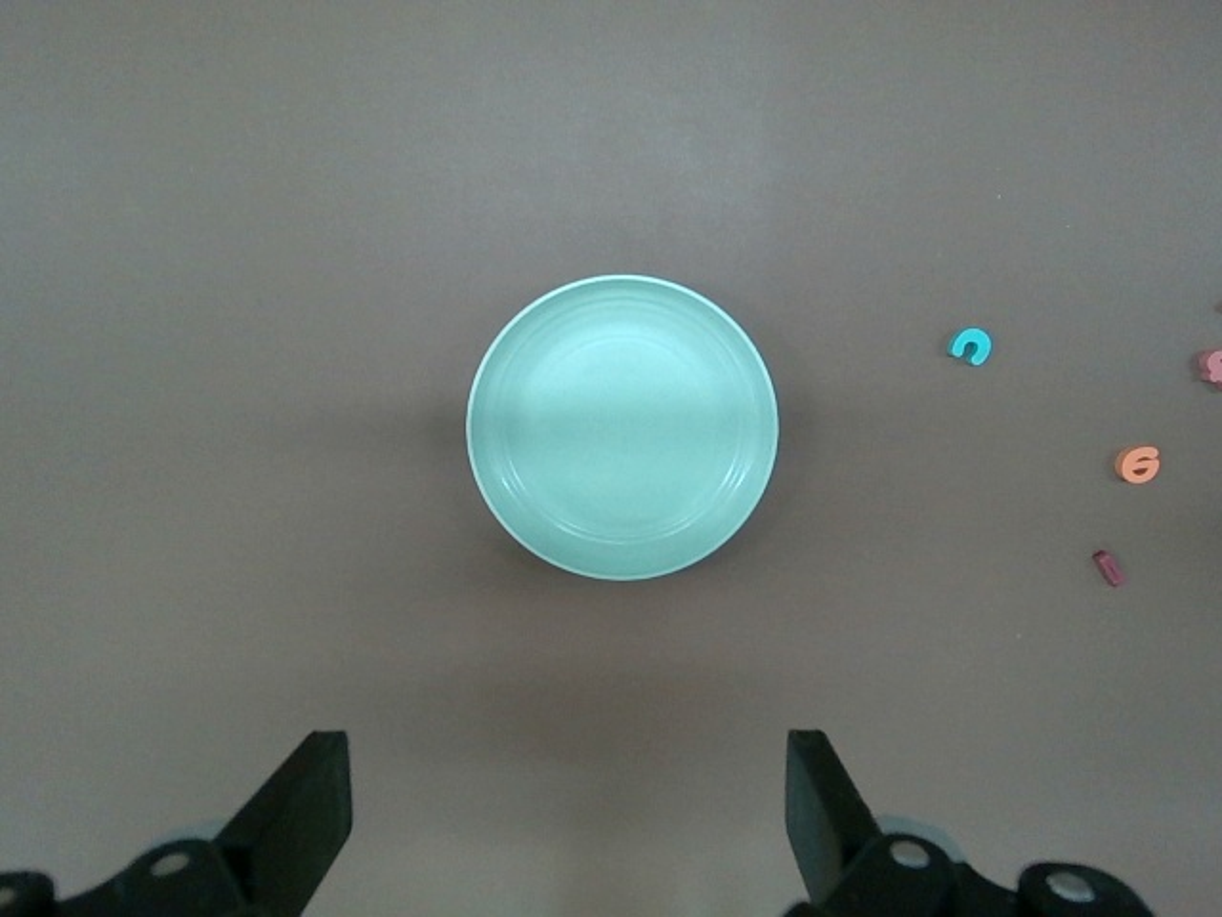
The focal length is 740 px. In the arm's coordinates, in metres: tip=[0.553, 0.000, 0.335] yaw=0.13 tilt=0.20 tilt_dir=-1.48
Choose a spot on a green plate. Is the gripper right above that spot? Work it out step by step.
Green plate: pixel (621, 409)
Where the gripper would land: (604, 417)
Offset right in the picture ≈ 0.012 m
Offset up in the picture ≈ 0.005 m
Picture right, in the arm's axes = (cos(yaw), sin(yaw)) = (cos(0.13), sin(0.13)) = (0.992, 0.130)
Picture up, in the arm's axes = (-sin(yaw), cos(yaw)) = (-0.130, 0.992)
Move = offset right × picture right + offset up × picture up = 0.012 × (0.992, 0.130) + 0.005 × (-0.130, 0.992) = (0.011, 0.007) m
Target = tip + move = (0.553, 0.000) + (0.011, 0.007) = (0.564, 0.007) m
Length of the move = √(0.011² + 0.007²) = 0.013 m
Lined up (within 0.02 m)? 0.013 < 0.02, so yes
